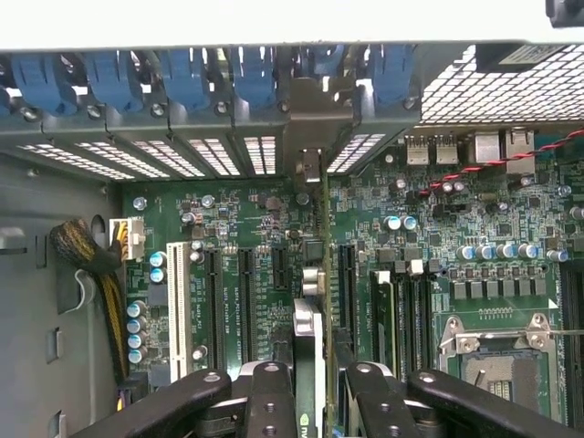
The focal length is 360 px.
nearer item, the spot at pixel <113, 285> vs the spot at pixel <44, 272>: spot at pixel <44, 272>
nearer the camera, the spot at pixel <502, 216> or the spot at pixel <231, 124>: spot at pixel <231, 124>
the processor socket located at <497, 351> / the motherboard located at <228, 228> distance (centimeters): 19
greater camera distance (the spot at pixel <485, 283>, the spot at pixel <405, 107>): spot at pixel <485, 283>
